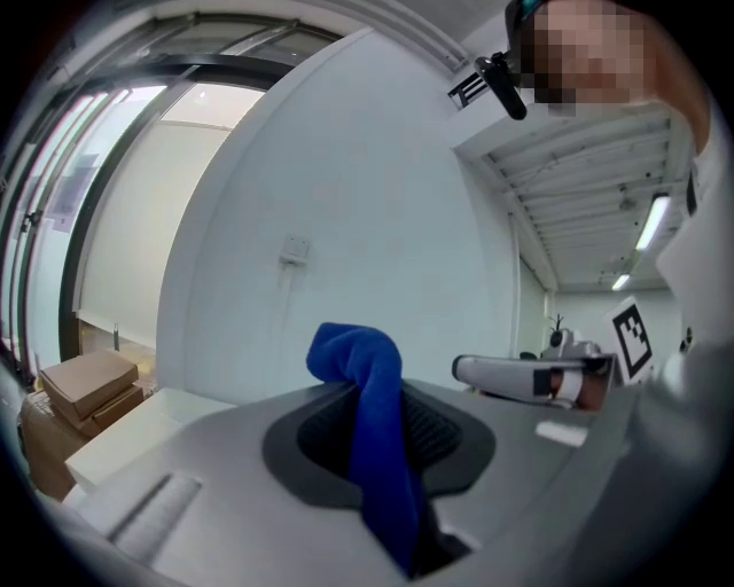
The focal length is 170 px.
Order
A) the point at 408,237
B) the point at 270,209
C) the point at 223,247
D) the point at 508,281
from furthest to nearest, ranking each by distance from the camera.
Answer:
the point at 508,281, the point at 408,237, the point at 270,209, the point at 223,247

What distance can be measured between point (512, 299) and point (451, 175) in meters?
1.273

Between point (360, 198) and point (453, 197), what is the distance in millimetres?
689

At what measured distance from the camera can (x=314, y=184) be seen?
0.532m

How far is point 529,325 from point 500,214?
206.9 centimetres

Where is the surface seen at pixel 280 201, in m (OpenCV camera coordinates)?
(-0.285, -0.295, 0.477)

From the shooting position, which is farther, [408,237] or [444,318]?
[444,318]

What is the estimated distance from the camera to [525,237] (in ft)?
6.018

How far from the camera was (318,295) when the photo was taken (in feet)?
1.763

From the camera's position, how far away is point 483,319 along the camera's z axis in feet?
3.423

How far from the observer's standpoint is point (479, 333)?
1.014 metres

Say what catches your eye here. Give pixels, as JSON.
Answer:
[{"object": "blue cloth", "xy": [369, 424]}]

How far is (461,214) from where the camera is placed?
0.972 metres

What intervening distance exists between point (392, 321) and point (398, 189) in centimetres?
59.2

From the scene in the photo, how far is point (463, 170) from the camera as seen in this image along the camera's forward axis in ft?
3.504

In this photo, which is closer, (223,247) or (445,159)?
(223,247)

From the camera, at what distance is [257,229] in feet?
1.464

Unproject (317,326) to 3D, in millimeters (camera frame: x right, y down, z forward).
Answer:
(-167, 106, 530)
